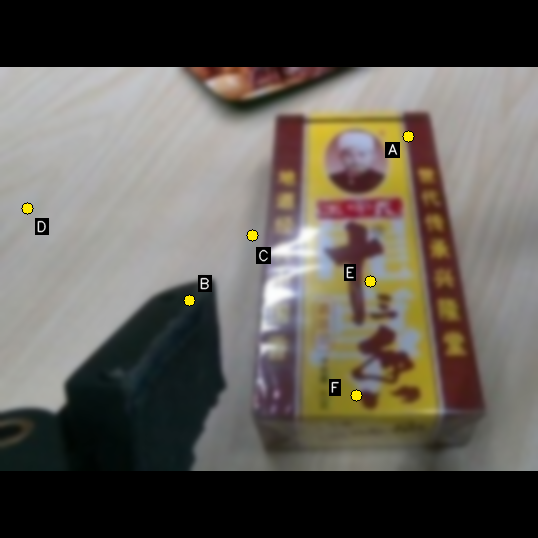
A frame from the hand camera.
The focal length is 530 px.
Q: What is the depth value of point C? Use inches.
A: 7.8 inches
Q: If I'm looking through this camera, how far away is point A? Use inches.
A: 7.3 inches
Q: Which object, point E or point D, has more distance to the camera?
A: point D
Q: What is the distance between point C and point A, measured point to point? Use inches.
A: 2.7 inches
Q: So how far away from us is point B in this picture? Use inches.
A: 3.5 inches
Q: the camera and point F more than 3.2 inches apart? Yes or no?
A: yes
